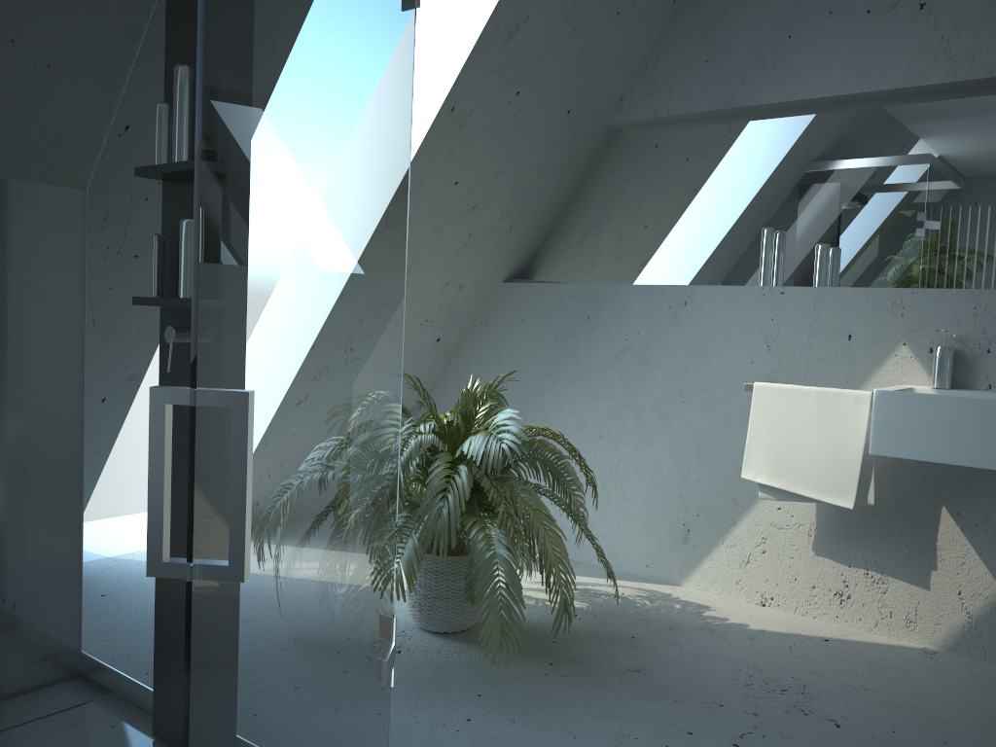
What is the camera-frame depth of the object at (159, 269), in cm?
199.0
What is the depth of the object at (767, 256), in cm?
332.7
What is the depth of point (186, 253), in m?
1.903
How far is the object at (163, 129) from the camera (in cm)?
195.8
